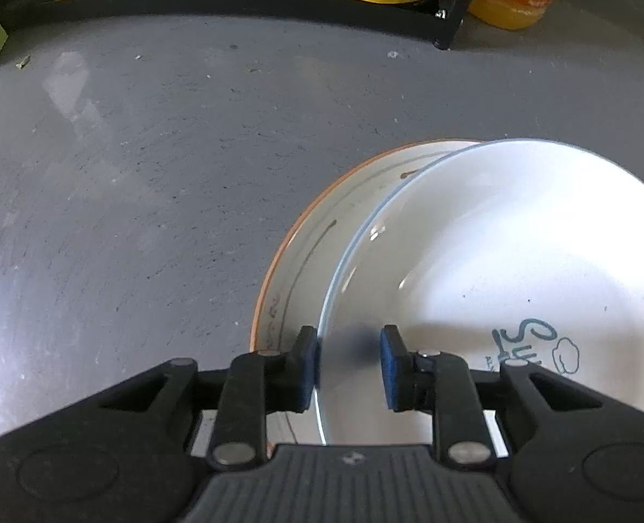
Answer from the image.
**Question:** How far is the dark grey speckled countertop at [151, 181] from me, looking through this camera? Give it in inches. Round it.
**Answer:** 8

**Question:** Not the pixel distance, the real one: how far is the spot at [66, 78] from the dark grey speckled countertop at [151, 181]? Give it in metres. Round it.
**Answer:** 0.11

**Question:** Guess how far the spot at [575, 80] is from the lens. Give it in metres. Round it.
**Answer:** 0.24

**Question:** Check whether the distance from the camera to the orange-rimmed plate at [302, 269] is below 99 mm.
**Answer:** no

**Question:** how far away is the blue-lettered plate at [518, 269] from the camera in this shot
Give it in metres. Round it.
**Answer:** 0.16

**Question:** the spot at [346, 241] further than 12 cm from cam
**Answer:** yes

